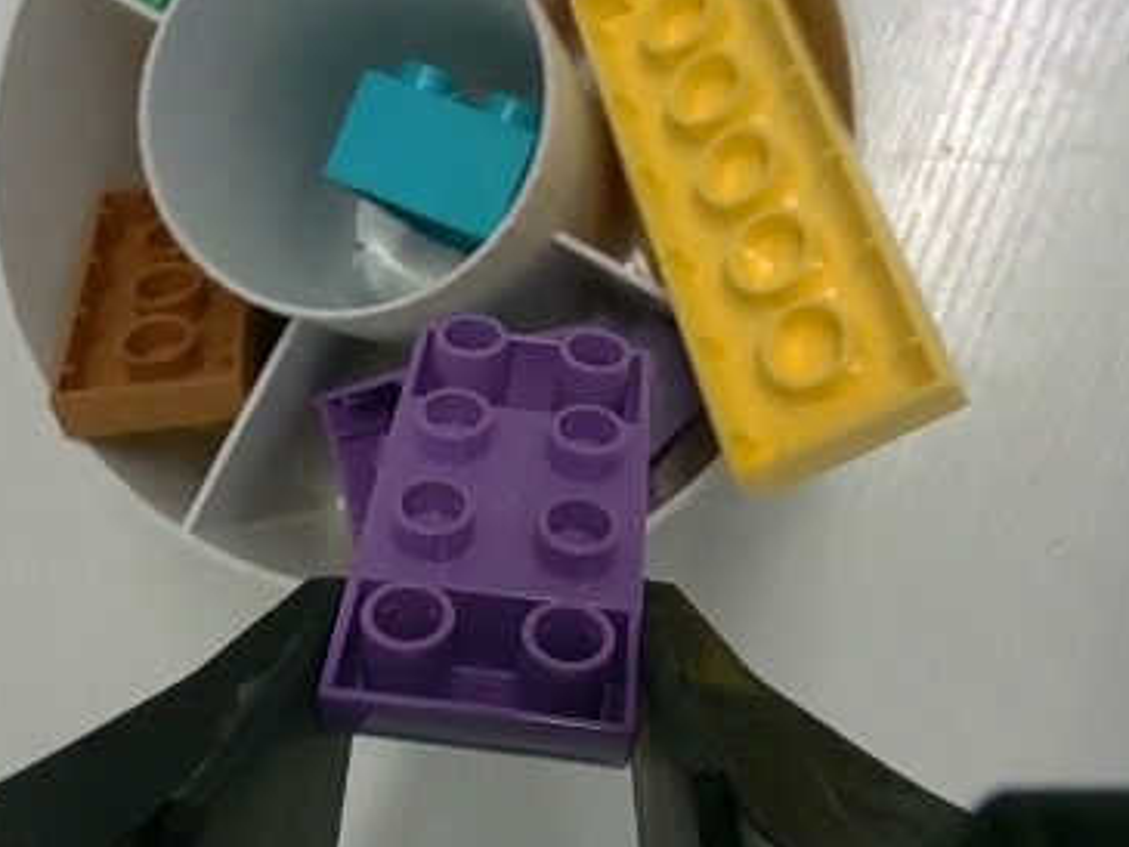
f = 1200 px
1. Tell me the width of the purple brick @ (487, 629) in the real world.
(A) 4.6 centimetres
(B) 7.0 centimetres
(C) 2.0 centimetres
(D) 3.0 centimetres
(D)
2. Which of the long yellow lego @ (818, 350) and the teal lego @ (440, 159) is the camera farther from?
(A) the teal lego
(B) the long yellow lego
(A)
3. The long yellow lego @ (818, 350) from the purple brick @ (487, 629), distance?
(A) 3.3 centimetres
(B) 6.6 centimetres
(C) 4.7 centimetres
(B)
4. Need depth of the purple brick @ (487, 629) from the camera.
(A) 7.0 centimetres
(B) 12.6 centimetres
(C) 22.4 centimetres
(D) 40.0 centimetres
(B)
